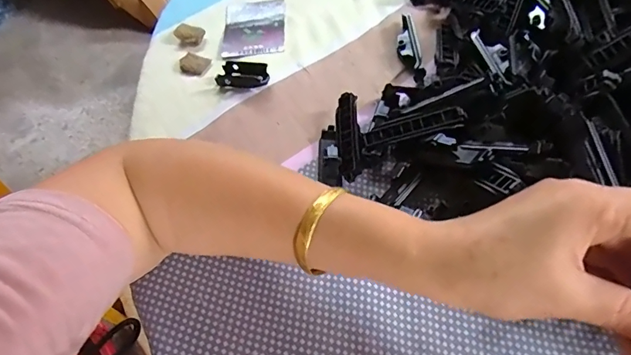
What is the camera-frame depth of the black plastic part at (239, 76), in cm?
38.4
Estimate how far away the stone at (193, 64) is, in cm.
40.7
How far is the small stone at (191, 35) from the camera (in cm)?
42.4
